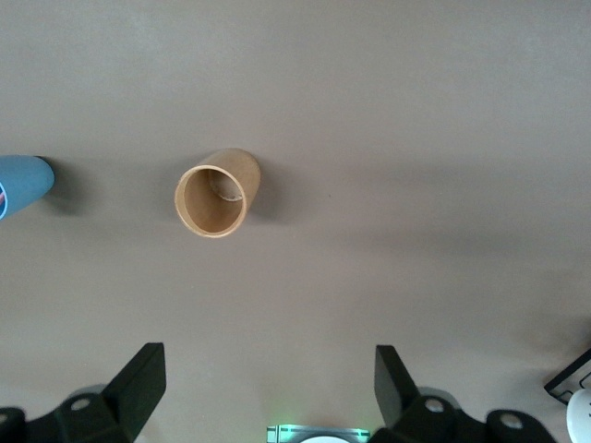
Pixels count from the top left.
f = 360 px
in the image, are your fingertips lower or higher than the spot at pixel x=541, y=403 In the image, the fingertips appear higher than the spot at pixel x=541, y=403.
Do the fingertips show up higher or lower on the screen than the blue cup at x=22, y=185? The fingertips are lower in the shot.
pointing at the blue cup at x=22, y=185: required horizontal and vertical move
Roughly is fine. Just 33 cm to the left and 7 cm up.
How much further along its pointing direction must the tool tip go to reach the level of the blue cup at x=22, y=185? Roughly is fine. 29 cm along the approach axis.
